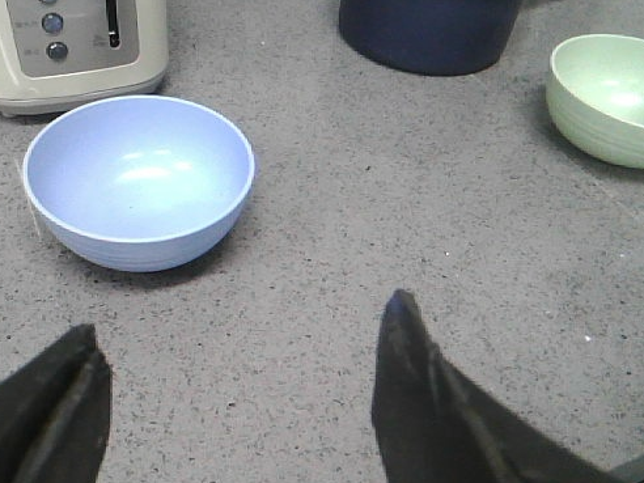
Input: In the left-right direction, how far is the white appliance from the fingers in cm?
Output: Left: 12.4 cm.
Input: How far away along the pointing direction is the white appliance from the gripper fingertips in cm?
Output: 35.9 cm.
